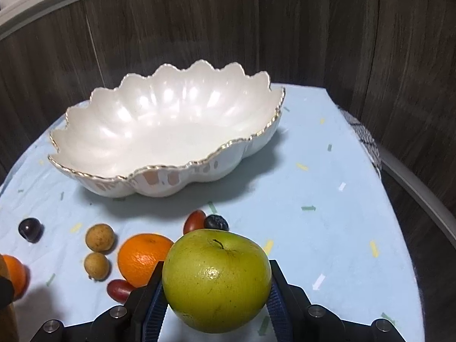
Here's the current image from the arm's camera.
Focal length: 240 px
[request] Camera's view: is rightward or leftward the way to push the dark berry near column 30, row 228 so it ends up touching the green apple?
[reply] rightward
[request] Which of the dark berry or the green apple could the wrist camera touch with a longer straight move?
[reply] the dark berry
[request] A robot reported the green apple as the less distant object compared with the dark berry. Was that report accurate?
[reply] yes
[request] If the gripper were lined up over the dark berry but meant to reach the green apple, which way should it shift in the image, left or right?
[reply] right
